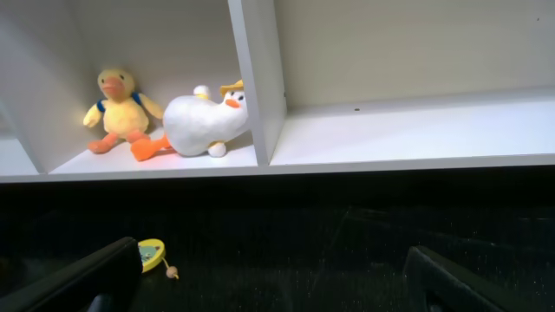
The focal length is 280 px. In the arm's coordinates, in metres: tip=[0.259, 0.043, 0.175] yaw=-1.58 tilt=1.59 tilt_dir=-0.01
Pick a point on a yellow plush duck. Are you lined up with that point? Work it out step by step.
Yellow plush duck: at (126, 120)
Spot straight below the gripper: below the picture
Error right in the picture ≈ -0.245 m
Error up in the picture ≈ 0.334 m
Picture right, in the arm's axes = (cos(yaw), sin(yaw)) = (cos(-1.58), sin(-1.58)) = (-0.009, -1.000)
Picture up, in the arm's axes = (-sin(yaw), cos(yaw)) = (1.000, -0.009)
Move = error right × picture right + error up × picture up = -0.245 × (-0.009, -1.000) + 0.334 × (1.000, -0.009) = (0.336, 0.242) m
Target = tip + move = (0.259, 0.043) + (0.336, 0.242) = (0.595, 0.285) m
Length of the move = √(0.336² + 0.242²) = 0.414 m
Lined up (within 0.02 m)? 0.414 ≥ 0.02, so no
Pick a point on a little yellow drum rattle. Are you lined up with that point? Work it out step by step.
Little yellow drum rattle: at (151, 246)
Spot straight below the gripper: below the picture
Error right in the picture ≈ -0.182 m
Error up in the picture ≈ 0.179 m
Picture right, in the arm's axes = (cos(yaw), sin(yaw)) = (cos(-1.58), sin(-1.58)) = (-0.009, -1.000)
Picture up, in the arm's axes = (-sin(yaw), cos(yaw)) = (1.000, -0.009)
Move = error right × picture right + error up × picture up = -0.182 × (-0.009, -1.000) + 0.179 × (1.000, -0.009) = (0.181, 0.180) m
Target = tip + move = (0.259, 0.043) + (0.181, 0.180) = (0.440, 0.223) m
Length of the move = √(0.181² + 0.180²) = 0.255 m
Lined up (within 0.02 m)? 0.255 ≥ 0.02, so no
